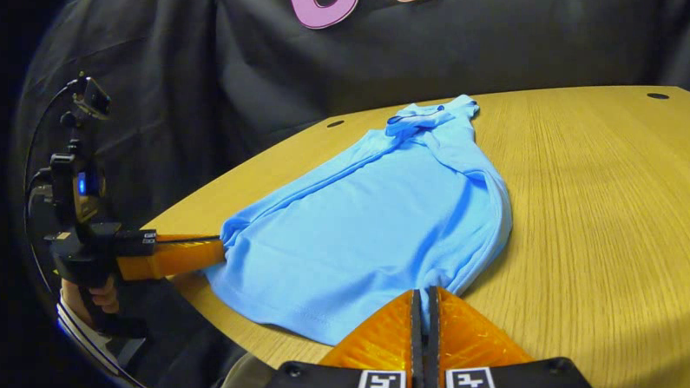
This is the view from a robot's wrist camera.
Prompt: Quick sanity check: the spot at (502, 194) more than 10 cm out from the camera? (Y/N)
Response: Y

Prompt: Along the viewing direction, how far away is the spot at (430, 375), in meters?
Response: 0.073 m

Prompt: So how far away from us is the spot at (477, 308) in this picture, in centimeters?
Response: 14.5 cm

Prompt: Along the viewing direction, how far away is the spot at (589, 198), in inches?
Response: 6.9 in

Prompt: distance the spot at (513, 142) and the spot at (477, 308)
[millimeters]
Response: 289 mm

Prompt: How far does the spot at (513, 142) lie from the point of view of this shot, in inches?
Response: 12.9 in

